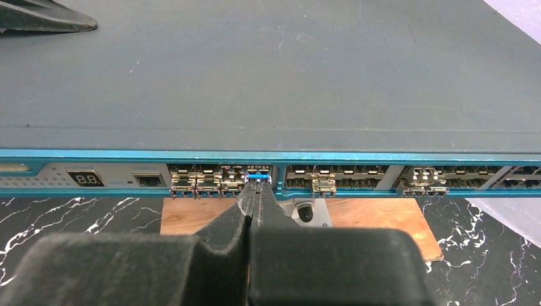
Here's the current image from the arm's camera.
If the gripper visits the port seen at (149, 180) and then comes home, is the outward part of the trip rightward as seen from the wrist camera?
No

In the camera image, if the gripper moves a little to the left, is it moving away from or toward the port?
Toward

